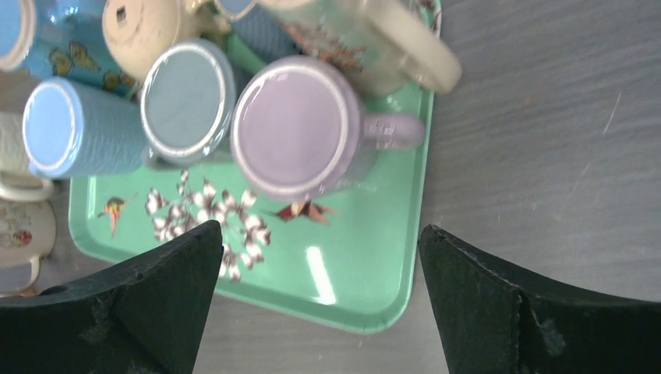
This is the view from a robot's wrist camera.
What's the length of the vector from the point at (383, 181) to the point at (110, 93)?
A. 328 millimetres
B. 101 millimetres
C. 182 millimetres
A. 328 millimetres
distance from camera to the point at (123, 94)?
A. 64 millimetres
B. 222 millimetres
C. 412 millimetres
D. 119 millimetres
C. 412 millimetres
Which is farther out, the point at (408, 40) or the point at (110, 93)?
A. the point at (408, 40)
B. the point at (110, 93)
B. the point at (110, 93)
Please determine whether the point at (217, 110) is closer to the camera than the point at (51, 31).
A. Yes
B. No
A. Yes
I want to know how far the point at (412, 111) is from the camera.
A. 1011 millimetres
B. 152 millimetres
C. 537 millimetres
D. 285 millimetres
D. 285 millimetres
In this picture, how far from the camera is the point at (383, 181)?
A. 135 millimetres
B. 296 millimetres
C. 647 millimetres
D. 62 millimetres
B. 296 millimetres
